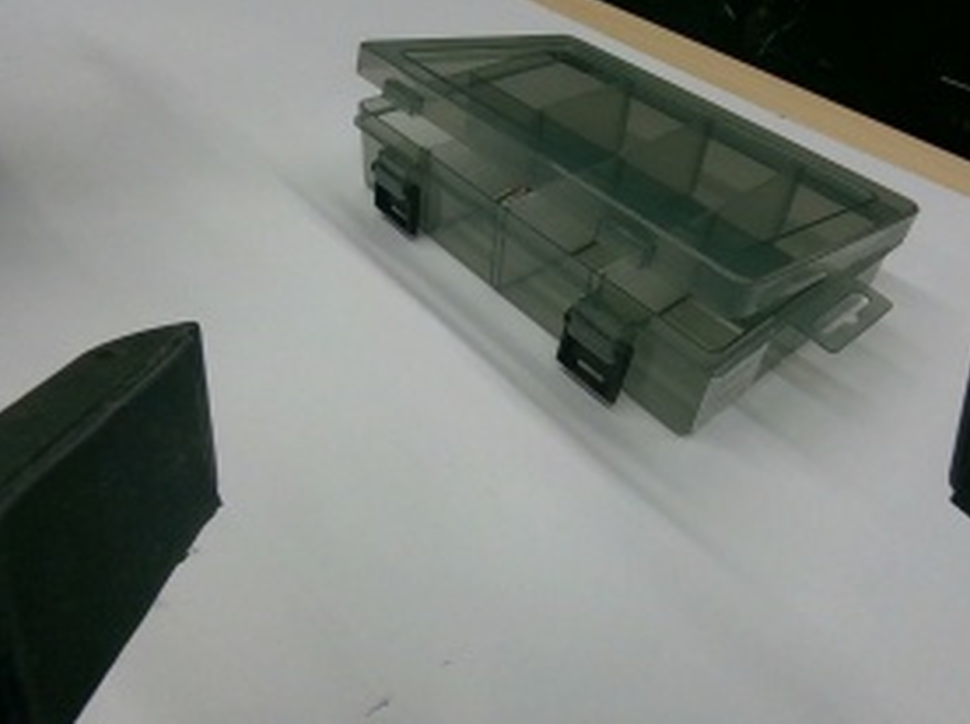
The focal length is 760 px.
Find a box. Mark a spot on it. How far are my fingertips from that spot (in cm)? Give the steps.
Where the fingertips would meet: pixel (574, 347), depth ≈ 11.2 cm
Box: pixel (688, 243), depth ≈ 23.6 cm
Ahead = object depth - fingertip depth = 23.6 - 11.2 = 12.4 cm
Right of the fingertips ≈ 4.5 cm
Down from the fingertips ≈ -2.5 cm
Straight-line distance = sqrt(ahead^2 + right^2 + down^2) = sqrt(12.4^2 + 4.5^2 + (-2.5)^2) = 13.4 cm
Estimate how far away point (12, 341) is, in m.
0.26
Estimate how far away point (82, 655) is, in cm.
6.4
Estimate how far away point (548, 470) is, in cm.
24.1
